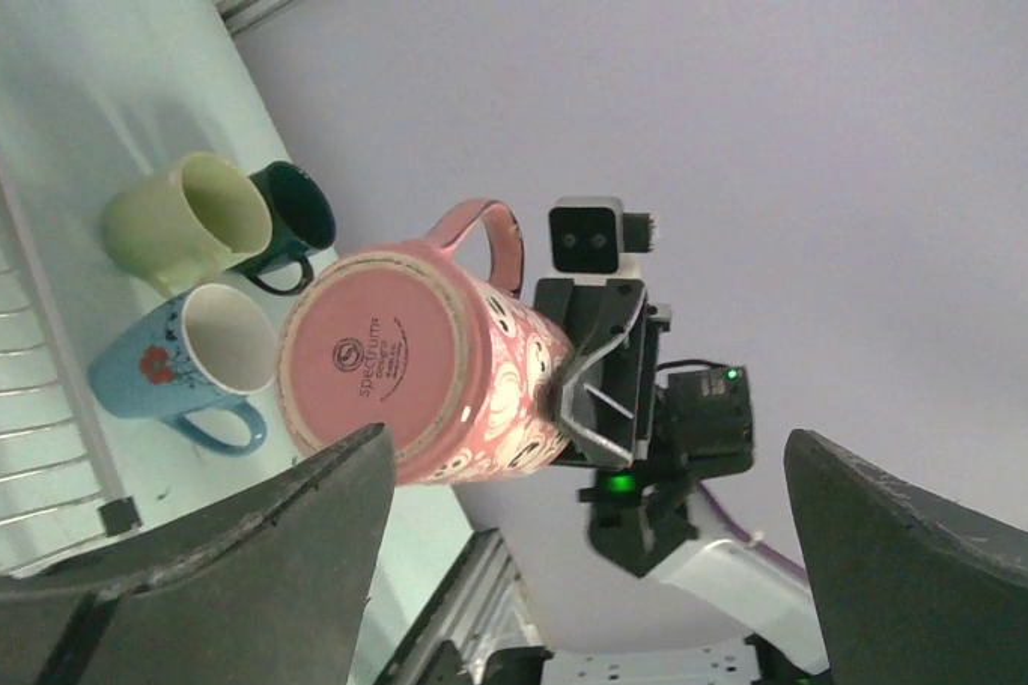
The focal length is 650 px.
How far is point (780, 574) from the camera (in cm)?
48.5
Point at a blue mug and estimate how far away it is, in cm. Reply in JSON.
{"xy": [188, 360], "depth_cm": 41.3}
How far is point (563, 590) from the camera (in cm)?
94.6
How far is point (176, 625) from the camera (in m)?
0.07
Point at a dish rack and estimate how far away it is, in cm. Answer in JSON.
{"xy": [51, 447], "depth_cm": 41.2}
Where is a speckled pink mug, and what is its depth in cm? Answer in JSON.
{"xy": [419, 350], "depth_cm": 20.7}
